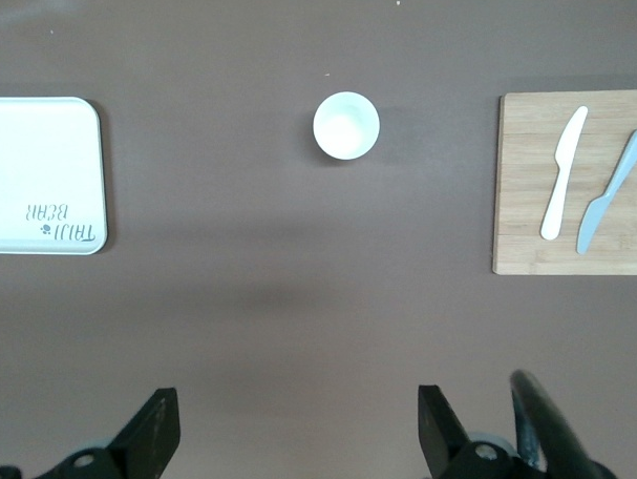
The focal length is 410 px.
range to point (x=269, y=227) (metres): 0.576
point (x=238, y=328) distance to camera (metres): 0.599
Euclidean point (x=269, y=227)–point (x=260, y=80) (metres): 0.199
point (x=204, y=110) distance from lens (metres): 0.561
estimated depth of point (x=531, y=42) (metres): 0.514
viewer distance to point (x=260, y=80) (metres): 0.549
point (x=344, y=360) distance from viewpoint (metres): 0.593
